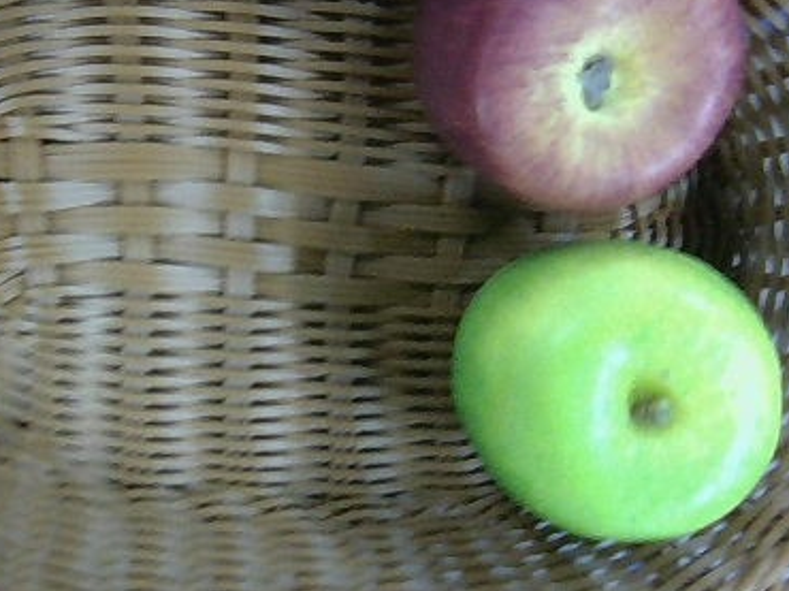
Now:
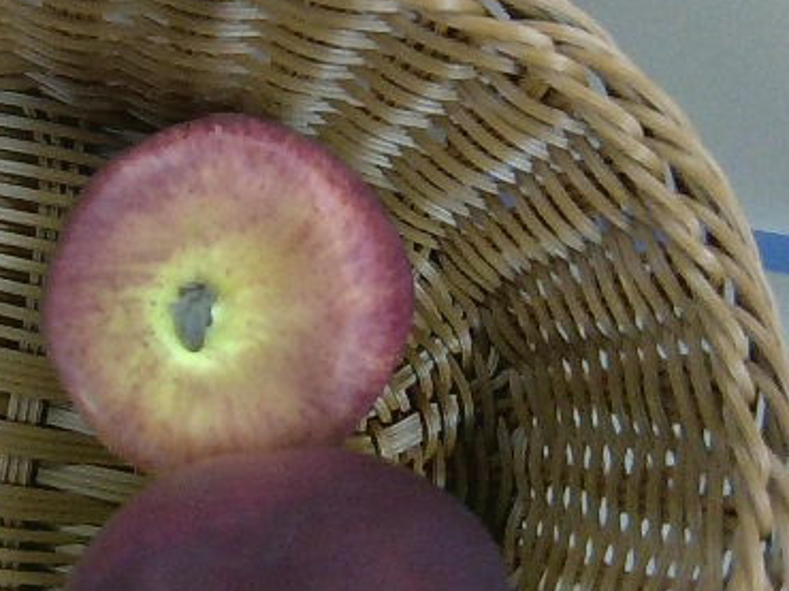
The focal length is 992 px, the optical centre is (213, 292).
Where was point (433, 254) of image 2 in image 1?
hidden
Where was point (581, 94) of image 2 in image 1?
out of view
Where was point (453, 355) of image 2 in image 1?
hidden
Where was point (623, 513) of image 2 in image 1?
out of view
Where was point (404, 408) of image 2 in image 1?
hidden
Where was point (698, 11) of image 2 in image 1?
out of view
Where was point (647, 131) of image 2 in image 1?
out of view
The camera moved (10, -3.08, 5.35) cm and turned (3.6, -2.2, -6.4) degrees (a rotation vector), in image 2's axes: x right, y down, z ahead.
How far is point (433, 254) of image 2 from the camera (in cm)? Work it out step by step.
Match in image 1: hidden, so can't triangulate
Depth ≈ 25.2 cm
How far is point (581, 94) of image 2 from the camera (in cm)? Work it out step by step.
Match in image 1: out of view, so can't triangulate
Depth ≈ 18.8 cm
